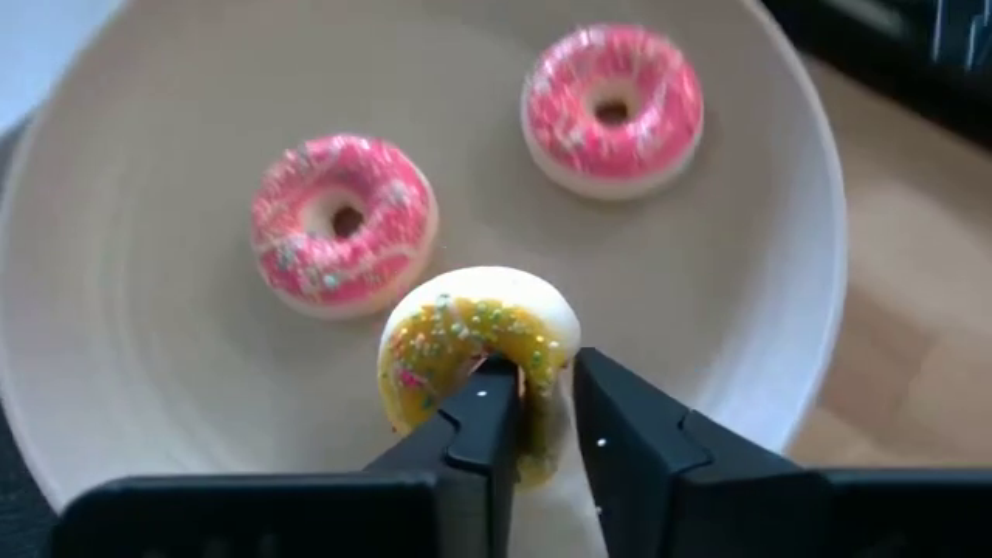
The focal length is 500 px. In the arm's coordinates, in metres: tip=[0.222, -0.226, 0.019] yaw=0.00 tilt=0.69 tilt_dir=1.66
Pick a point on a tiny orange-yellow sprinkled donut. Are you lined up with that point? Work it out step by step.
Tiny orange-yellow sprinkled donut: at (464, 341)
Going straight down, the gripper lands at: (552, 365)
Error right in the image ≈ -0.018 m
Error up in the image ≈ 0.003 m
Image right, in the arm's axes = (cos(yaw), sin(yaw)) = (cos(0.00), sin(0.00)) = (1.000, 0.000)
Image up, in the arm's axes = (-sin(yaw), cos(yaw)) = (0.000, 1.000)
Move = error right × image right + error up × image up = -0.018 × (1.000, 0.000) + 0.003 × (0.000, 1.000) = (-0.018, 0.003) m
Goal = tip + move = (0.222, -0.226) + (-0.018, 0.003) = (0.204, -0.223) m
Distance to move = √((-0.018)² + 0.003²) = 0.018 m
Lined up (within 0.02 m)? 0.018 < 0.02, so yes
